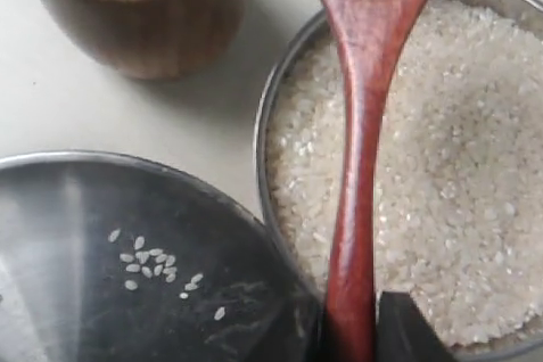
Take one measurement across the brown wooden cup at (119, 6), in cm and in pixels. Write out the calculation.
Physical size ≈ 6.6 cm
Endpoints: (46, 6), (243, 6)
Size in pixels = 243 - 46 = 197 px
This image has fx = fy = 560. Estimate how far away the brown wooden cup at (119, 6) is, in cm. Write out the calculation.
Distance from the camera = focal length × physical size / size in pixels = 560 × 6.6 / 197 = 18.8 cm
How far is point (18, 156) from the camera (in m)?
0.22
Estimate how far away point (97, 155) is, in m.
0.22
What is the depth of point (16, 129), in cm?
23.4
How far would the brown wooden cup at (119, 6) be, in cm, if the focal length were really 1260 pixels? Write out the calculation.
Distance from the camera = focal length × physical size / size in pixels = 1260 × 6.6 / 197 = 42.2 cm
